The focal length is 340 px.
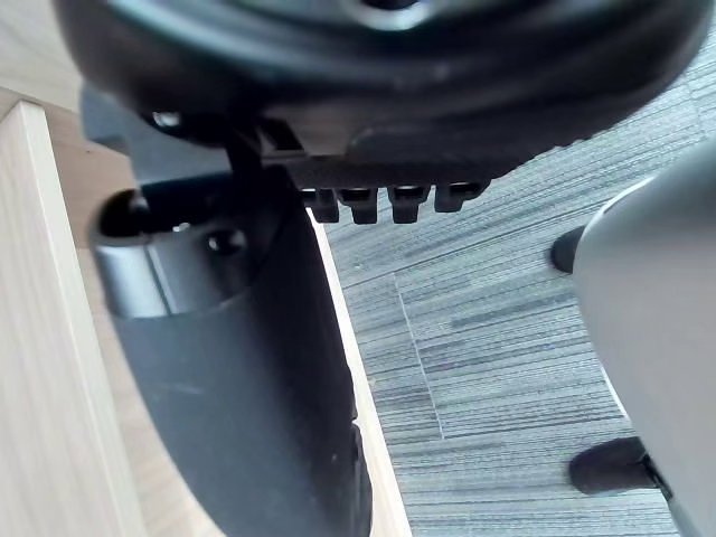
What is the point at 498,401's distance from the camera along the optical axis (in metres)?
0.565

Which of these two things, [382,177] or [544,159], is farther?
[544,159]

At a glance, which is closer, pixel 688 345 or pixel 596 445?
pixel 688 345

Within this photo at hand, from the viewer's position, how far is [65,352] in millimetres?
262

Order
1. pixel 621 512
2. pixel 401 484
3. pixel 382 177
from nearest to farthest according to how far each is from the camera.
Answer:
pixel 382 177, pixel 621 512, pixel 401 484

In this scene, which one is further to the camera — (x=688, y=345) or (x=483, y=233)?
(x=483, y=233)

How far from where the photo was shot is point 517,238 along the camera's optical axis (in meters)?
0.537

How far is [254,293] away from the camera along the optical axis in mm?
51

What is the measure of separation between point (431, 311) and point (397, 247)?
132 millimetres

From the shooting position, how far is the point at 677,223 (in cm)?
14.1

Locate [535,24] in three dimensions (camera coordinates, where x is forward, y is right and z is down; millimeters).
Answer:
(40, 20, -30)

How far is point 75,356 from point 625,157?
0.675m

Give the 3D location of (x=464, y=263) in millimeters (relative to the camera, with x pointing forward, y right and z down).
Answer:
(575, 171, -18)

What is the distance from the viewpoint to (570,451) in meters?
0.523

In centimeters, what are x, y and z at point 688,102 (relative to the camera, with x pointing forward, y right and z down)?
(44.3, 43.8, -23.3)

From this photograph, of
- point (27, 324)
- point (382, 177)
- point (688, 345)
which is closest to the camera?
point (382, 177)

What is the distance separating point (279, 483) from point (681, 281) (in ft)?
0.572

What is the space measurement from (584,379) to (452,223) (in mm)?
316

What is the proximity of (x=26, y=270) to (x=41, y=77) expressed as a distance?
0.156 meters

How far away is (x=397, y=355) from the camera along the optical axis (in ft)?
2.098

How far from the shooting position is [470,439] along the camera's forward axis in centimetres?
58.9

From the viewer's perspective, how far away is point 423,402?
2.040 feet

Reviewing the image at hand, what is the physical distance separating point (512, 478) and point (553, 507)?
69mm
